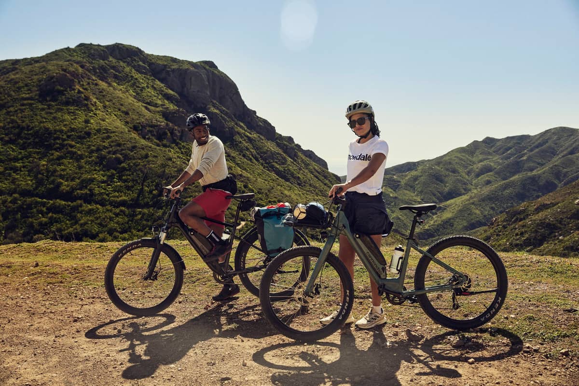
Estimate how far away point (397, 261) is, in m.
4.52
